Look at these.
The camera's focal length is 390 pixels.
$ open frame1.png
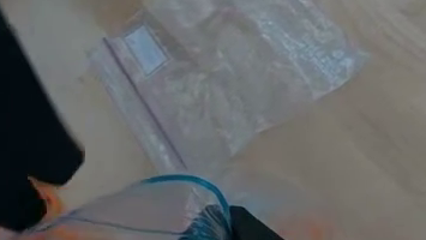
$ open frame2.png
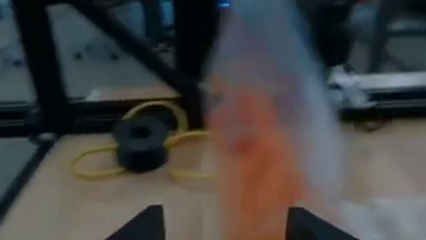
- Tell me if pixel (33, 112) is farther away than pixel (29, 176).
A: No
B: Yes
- B
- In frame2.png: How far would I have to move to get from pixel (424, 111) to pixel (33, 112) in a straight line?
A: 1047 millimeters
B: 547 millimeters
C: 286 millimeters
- B
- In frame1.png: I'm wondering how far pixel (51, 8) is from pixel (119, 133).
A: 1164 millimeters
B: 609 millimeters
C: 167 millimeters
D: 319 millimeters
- C
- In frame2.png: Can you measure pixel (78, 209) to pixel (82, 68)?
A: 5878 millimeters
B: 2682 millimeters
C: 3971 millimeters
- B
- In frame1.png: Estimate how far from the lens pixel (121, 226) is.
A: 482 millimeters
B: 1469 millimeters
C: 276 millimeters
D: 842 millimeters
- C
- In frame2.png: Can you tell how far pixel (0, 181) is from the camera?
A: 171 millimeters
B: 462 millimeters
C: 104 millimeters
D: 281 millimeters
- B
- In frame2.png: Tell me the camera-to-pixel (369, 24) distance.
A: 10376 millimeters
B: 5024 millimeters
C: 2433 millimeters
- C
